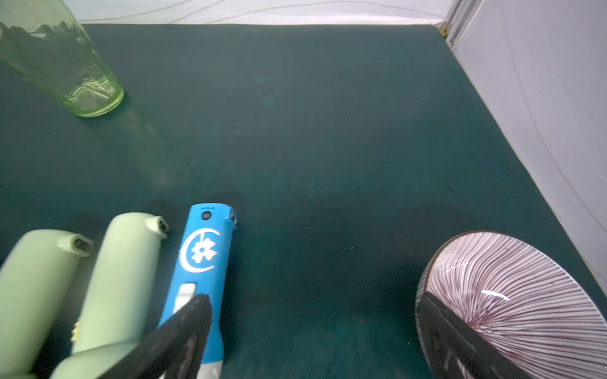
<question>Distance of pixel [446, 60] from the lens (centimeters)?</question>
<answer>Roughly 36.5cm.</answer>
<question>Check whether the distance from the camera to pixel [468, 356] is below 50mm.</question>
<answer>no</answer>
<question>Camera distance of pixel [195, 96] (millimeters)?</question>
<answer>Approximately 291mm.</answer>
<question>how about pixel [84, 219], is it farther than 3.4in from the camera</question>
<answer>yes</answer>
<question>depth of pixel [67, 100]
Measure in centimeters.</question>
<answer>Pixel [67, 100] sits about 23.8cm away.</answer>
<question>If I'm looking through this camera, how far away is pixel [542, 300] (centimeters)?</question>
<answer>14.7cm from the camera.</answer>
